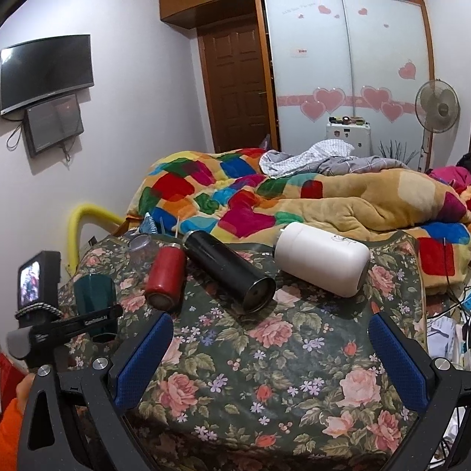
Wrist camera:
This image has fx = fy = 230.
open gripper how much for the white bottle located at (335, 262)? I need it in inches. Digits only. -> 3.1
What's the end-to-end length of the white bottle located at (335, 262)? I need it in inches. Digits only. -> 5.5
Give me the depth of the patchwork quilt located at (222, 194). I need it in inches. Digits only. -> 35.7
